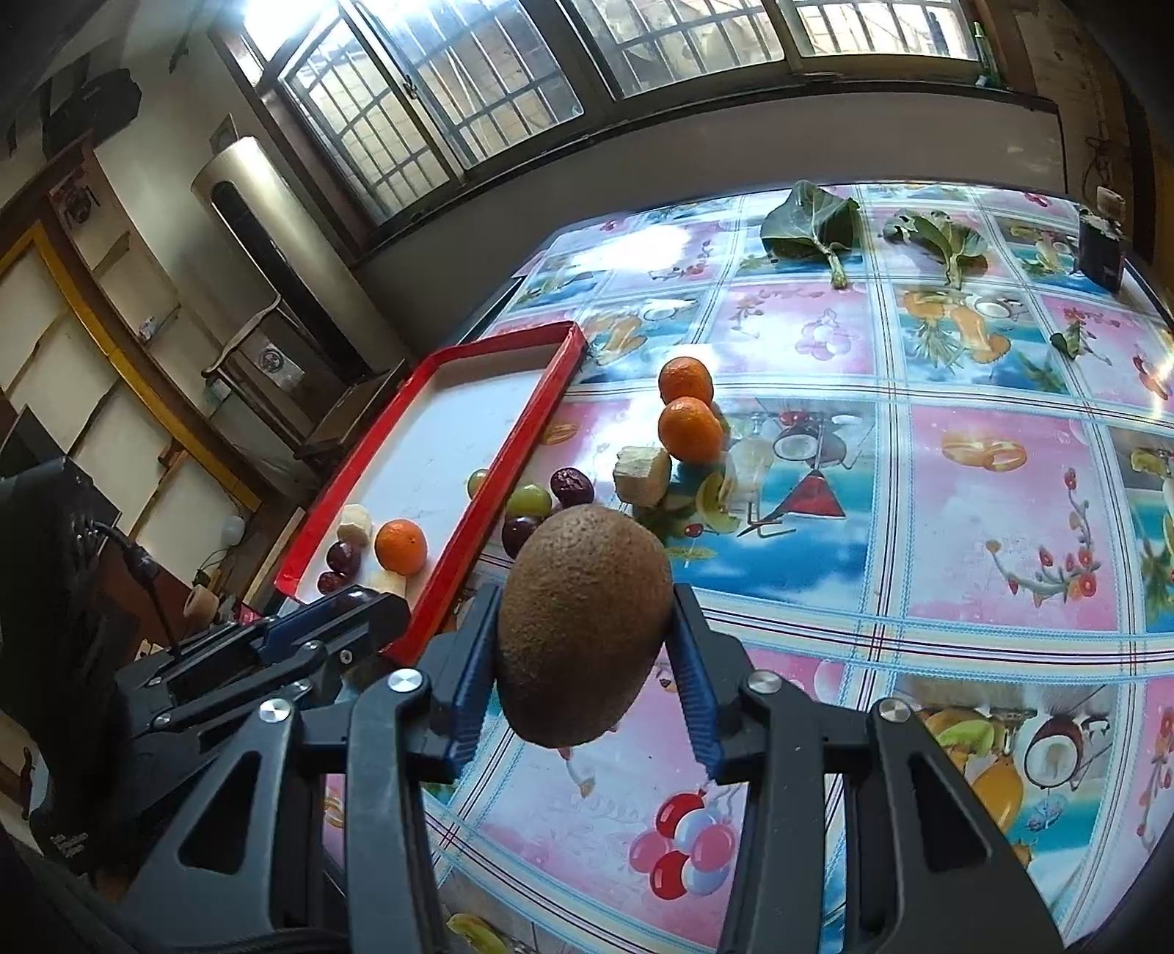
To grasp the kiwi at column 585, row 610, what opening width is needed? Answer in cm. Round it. Approx. 4 centimeters.
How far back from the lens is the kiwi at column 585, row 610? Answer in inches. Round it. Approx. 3 inches.
